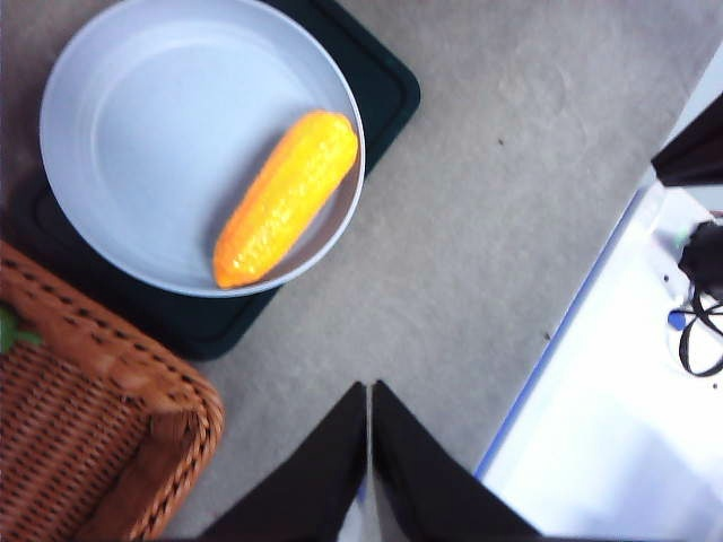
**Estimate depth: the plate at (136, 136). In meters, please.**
0.347 meters

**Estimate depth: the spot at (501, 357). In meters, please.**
0.408 meters

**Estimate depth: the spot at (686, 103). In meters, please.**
0.490 meters

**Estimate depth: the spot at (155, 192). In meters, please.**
0.345 meters

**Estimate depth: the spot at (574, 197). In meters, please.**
0.444 meters

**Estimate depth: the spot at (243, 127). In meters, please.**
0.369 meters

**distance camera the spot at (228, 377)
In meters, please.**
0.348 meters

